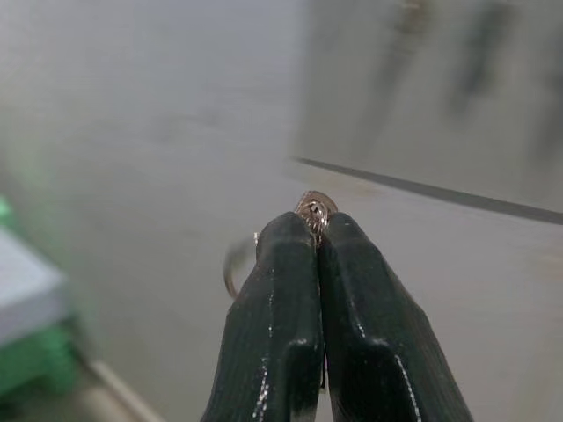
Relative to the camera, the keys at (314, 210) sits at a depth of 4.0 inches.
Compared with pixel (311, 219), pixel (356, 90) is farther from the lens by 9.4 inches.
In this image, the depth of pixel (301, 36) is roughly 14.2 inches.
